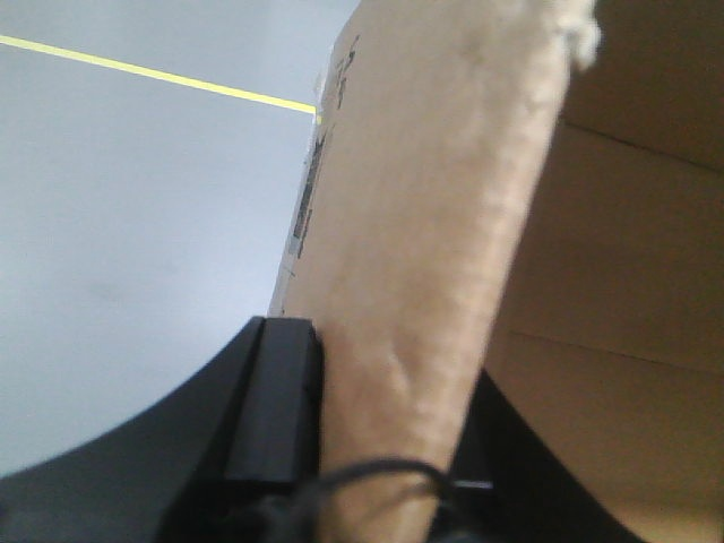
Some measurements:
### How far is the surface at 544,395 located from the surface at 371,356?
304 mm

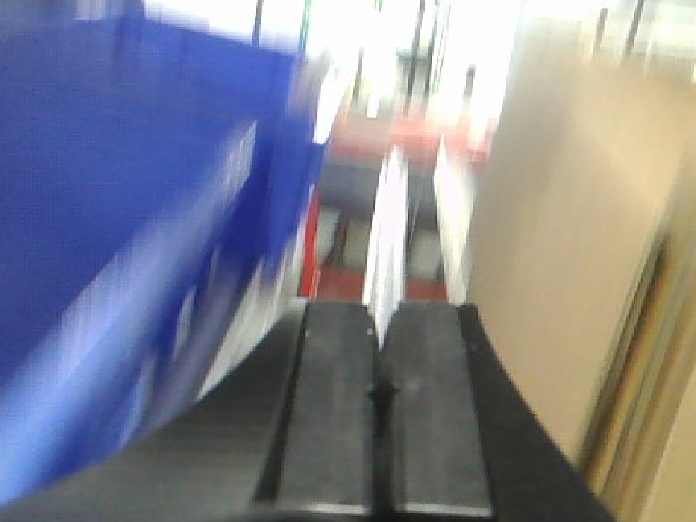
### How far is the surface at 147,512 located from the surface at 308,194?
700 mm

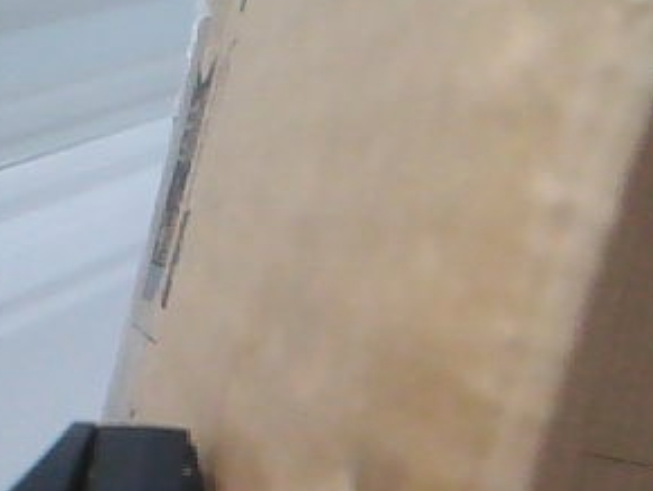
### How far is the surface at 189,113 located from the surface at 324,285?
177 mm

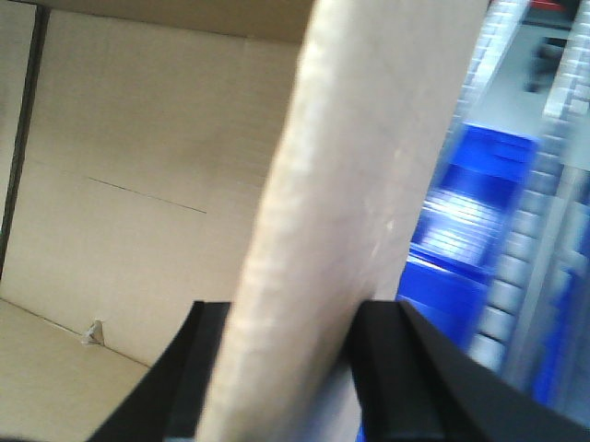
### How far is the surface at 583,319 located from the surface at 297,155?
449 mm

